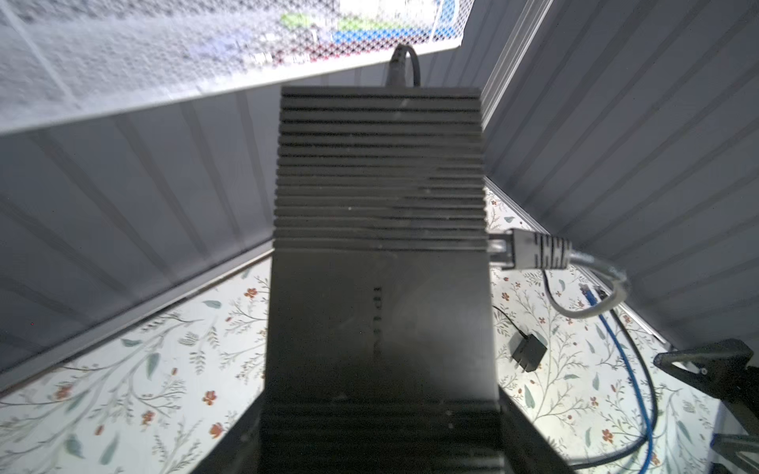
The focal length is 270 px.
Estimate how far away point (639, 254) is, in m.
0.58
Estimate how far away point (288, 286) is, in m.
0.08
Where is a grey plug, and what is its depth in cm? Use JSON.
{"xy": [530, 248], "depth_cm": 9.1}
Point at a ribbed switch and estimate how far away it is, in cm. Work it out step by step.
Pixel: (378, 246)
Opposite edges: (271, 279), (488, 281)
Apparent size = √((488 − 271)² + (281 − 279)²) = 217 px
Physical size ≈ 6.3 cm
Depth = focal length × physical size / apparent size = 270 × 6.3 / 217 = 7.8 cm
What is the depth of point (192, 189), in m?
0.35
